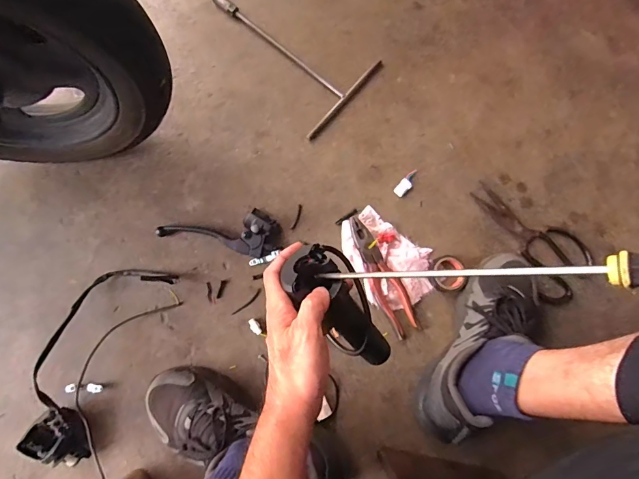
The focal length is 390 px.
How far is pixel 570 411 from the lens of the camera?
407 mm

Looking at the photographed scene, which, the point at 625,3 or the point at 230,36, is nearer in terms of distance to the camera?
the point at 230,36

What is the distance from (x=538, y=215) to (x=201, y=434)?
0.620 meters

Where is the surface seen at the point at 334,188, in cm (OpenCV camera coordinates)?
(2.5, -8.5, 63.8)

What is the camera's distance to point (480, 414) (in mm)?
489

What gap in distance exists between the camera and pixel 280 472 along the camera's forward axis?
28.1cm

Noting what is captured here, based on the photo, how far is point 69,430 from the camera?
0.515 m

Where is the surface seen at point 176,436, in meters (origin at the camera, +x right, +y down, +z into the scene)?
(-0.188, 0.257, 0.501)

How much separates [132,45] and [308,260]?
0.297m

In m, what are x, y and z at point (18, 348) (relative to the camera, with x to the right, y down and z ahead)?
(-0.454, 0.163, 0.562)

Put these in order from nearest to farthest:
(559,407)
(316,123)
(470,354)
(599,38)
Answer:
(559,407) → (470,354) → (316,123) → (599,38)

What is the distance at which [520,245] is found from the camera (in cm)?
64.4

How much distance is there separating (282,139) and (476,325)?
0.412 metres

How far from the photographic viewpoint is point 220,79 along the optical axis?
0.662 m

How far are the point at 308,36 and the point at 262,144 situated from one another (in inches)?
8.64

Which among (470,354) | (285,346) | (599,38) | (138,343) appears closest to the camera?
(285,346)

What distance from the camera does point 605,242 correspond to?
67.1 cm

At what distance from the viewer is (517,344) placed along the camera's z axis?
475 millimetres

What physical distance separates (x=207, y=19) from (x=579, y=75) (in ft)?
2.266

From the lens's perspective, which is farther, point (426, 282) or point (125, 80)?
point (426, 282)

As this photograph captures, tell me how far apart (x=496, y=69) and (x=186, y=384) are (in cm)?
73.4

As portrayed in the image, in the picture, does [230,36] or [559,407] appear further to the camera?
[230,36]

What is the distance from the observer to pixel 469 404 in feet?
1.640
